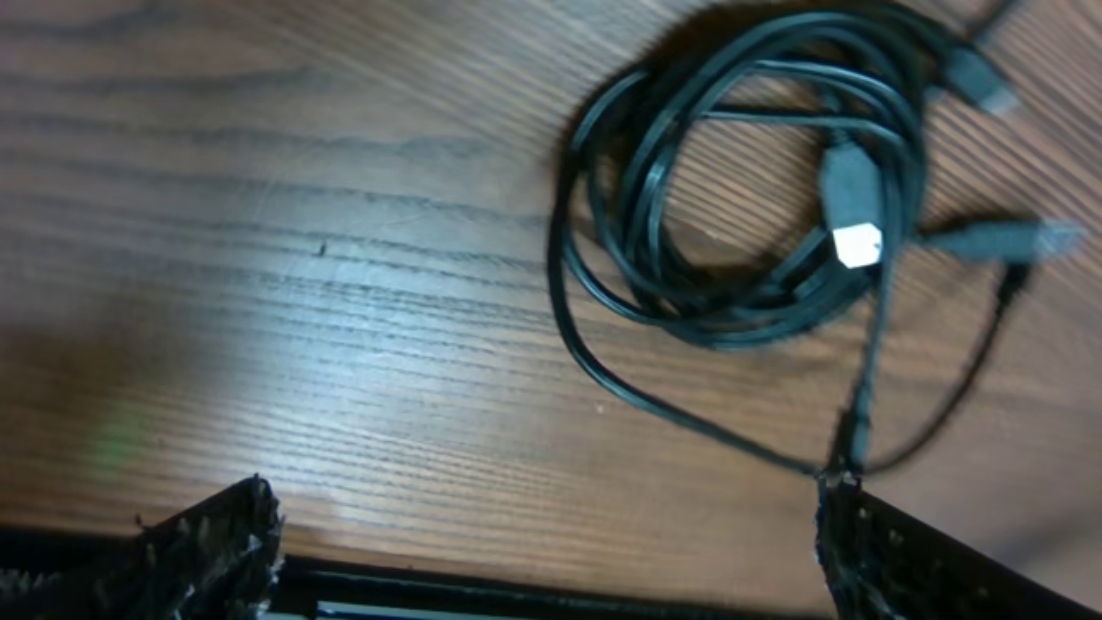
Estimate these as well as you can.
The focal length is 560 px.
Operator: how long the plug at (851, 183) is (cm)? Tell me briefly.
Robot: 4.0 centimetres end to end.
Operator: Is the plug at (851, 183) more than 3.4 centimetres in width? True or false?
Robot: False.
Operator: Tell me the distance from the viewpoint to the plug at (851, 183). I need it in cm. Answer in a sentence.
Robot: The camera is 16.8 centimetres from the plug at (851, 183).
